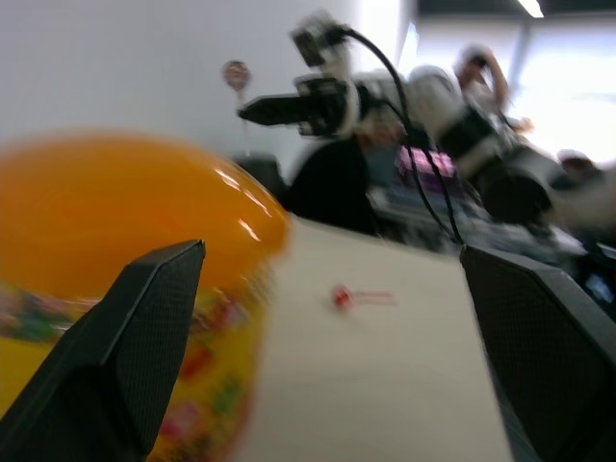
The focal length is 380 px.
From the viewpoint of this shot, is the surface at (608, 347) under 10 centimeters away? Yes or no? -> Yes.
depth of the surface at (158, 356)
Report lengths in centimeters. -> I'd say 7.1 centimeters.
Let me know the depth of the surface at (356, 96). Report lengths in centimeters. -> Approximately 37.3 centimeters.
